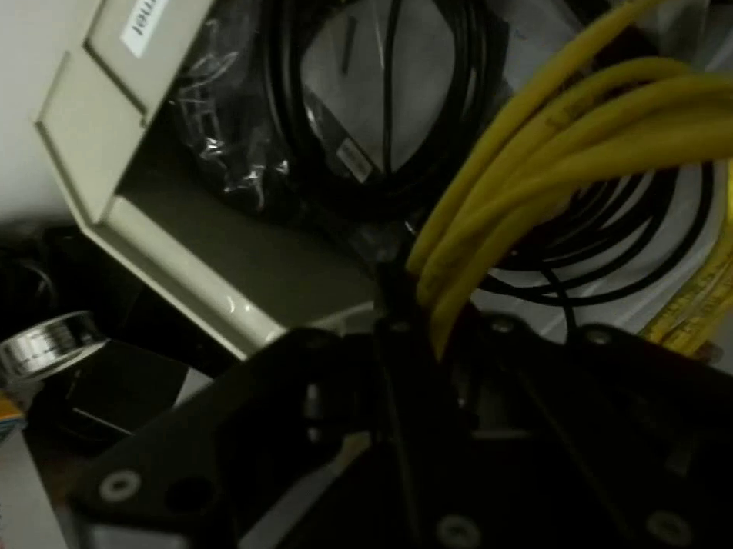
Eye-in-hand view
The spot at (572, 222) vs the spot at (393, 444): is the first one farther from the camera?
yes
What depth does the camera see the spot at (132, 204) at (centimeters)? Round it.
21 cm or so.
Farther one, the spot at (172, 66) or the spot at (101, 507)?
My answer is the spot at (172, 66).
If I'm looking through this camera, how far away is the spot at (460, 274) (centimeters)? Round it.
I'd say 14 cm.
